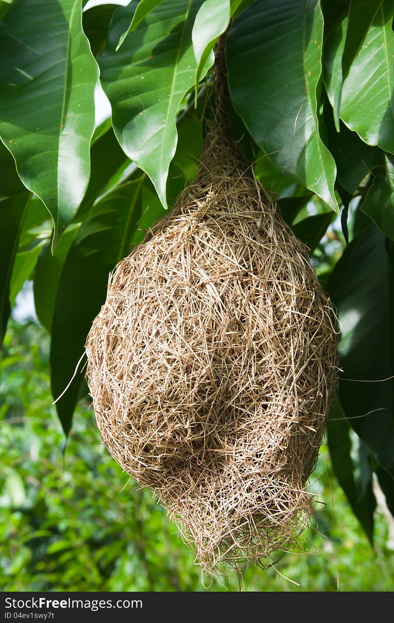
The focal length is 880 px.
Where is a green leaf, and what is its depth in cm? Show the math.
Pixel: (87, 286)
Endpoints: (65, 434), (123, 185)
Size in pixels = sqrt((123 - 65)^2 + (434 - 185)^2) = 256 px
Actual size: about 15.0 cm
Depth = focal length * actual size / size in pixels = 880 * 15.0 / 256 = 51.6 cm
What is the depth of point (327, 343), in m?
0.433
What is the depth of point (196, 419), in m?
0.410
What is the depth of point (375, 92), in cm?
41.3
